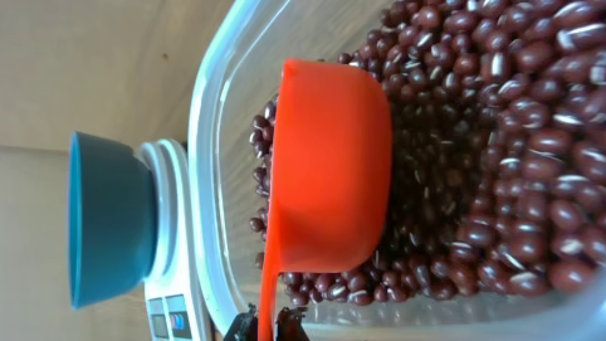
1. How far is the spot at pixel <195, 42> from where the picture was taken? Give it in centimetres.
41.2
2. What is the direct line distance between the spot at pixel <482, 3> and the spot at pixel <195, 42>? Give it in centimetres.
35.2
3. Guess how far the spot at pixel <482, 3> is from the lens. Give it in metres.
0.108
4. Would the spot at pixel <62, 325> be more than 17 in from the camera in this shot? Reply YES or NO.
YES
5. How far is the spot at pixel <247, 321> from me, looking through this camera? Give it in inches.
3.2
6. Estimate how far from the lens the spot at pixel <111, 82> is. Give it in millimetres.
723
